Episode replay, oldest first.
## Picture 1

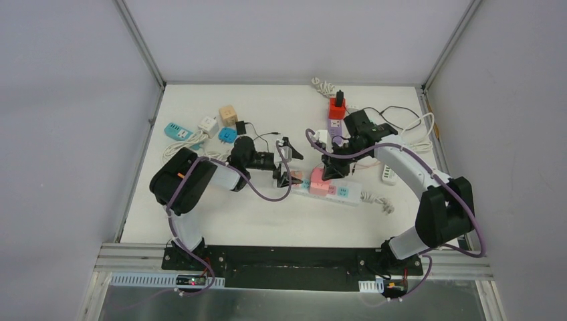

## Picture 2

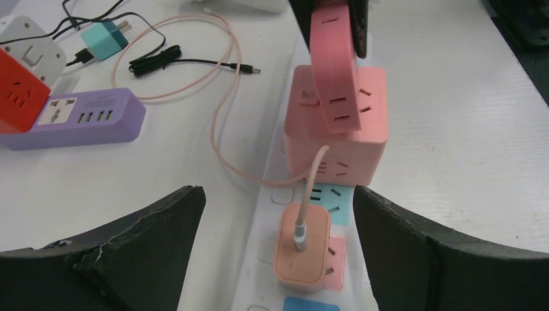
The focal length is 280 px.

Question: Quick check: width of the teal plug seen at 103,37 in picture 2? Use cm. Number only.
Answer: 4.1

